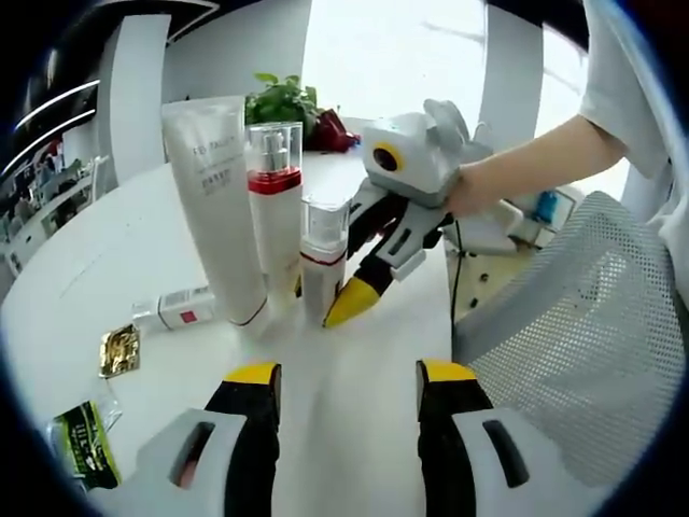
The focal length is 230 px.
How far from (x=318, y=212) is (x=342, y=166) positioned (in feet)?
1.99

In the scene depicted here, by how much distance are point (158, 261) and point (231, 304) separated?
0.726ft

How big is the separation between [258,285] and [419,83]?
233.7 cm

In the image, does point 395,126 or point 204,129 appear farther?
point 395,126

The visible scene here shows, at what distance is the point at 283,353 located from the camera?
178 mm

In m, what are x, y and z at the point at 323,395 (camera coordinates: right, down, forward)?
(-0.020, 0.106, 0.152)

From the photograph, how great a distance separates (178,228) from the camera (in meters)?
0.32

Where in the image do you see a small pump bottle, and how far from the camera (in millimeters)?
[323,256], 145 millimeters

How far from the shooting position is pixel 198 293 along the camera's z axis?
18.1 cm

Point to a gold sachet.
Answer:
[118,353]

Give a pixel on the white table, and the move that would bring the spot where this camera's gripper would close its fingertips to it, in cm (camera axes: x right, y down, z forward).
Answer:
(355, 345), offset (0.8, 2.7, 6.9)

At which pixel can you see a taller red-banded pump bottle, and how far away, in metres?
(275, 205), 0.151 metres

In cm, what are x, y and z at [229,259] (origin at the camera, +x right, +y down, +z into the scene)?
(-7.5, 0.1, 12.9)

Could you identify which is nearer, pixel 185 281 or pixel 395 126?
pixel 395 126

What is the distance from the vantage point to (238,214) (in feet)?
0.42

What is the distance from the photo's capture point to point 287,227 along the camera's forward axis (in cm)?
17.0

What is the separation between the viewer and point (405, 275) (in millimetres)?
173

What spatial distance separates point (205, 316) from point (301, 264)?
12.1cm

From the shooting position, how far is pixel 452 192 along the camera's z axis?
188 millimetres

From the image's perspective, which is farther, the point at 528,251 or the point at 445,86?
the point at 528,251

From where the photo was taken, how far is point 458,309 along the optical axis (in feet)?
4.12

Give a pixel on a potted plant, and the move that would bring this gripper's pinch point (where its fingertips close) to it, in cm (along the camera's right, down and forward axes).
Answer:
(282, 102), offset (-23.6, -60.6, 53.0)

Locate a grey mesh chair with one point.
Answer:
(581,334)
